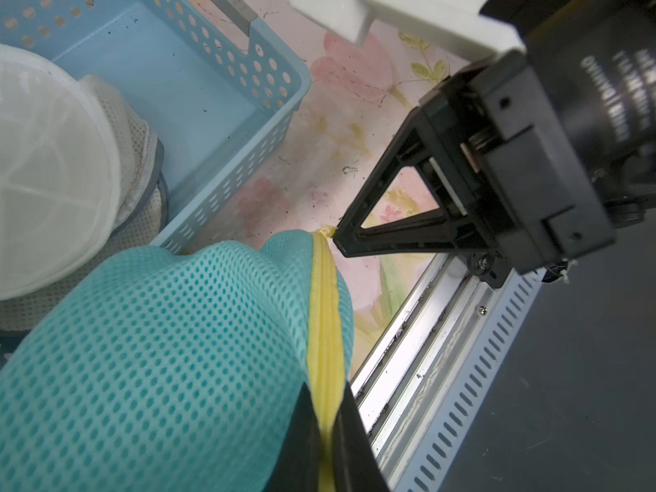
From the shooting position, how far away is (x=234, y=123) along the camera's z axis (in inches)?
10.92

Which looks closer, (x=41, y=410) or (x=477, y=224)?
(x=41, y=410)

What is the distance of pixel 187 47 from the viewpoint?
0.275 metres

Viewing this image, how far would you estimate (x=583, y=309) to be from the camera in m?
0.364

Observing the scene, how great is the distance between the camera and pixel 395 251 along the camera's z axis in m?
0.150

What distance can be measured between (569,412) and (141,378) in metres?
0.447

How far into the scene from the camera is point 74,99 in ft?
0.613

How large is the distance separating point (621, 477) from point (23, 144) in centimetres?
66.7

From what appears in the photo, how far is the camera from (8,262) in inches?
6.93

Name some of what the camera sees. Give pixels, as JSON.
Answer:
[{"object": "teal mesh laundry bag", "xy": [157, 349]}]

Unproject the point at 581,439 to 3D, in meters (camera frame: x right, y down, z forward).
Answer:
(0.296, 0.211, 0.333)

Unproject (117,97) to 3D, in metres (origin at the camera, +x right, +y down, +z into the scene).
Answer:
(-0.173, -0.114, 0.221)

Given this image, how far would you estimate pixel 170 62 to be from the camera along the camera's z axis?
270 mm

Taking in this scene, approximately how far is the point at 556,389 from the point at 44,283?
0.499 meters

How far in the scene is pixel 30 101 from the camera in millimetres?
185

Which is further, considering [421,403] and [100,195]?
[421,403]

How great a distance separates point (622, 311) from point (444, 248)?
430 millimetres

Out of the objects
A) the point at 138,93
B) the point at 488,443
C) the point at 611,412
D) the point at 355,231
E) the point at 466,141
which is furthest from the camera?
the point at 611,412
